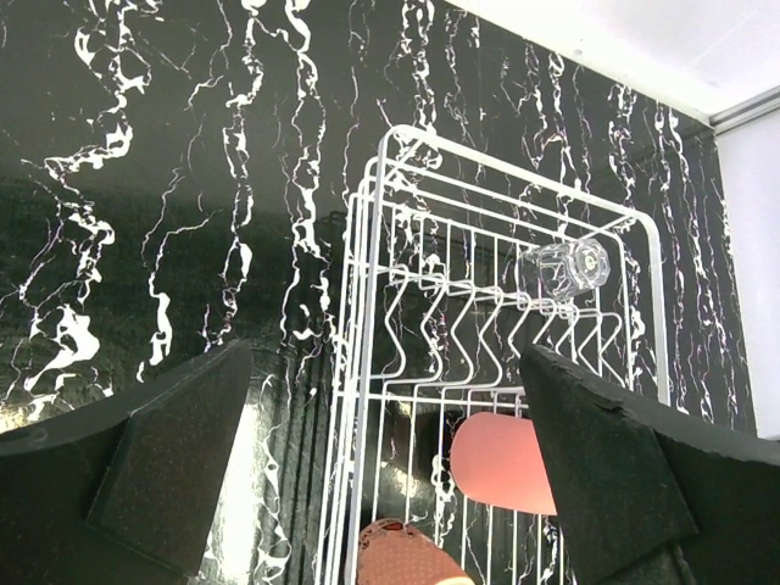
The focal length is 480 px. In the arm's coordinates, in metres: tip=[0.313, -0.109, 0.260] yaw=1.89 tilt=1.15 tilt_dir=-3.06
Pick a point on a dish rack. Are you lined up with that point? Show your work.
Dish rack: at (440, 316)
Going straight down, the gripper lands at: (233, 385)
Gap right in the image ≈ 0.189 m
Gap up in the image ≈ 0.074 m
Image right, in the arm's axes = (cos(yaw), sin(yaw)) = (cos(1.89), sin(1.89)) = (-0.314, 0.949)
Image up, in the arm's axes = (-sin(yaw), cos(yaw)) = (-0.949, -0.314)
Move = gap right · image right + gap up · image up = 0.189 · (-0.314, 0.949) + 0.074 · (-0.949, -0.314) = (-0.130, 0.156) m
New position = tip + move = (0.313, -0.109) + (-0.130, 0.156) = (0.183, 0.047) m
Distance to move = √((-0.130)² + 0.156²) = 0.203 m
Lined up (within 0.02 m)? 0.203 ≥ 0.02, so no
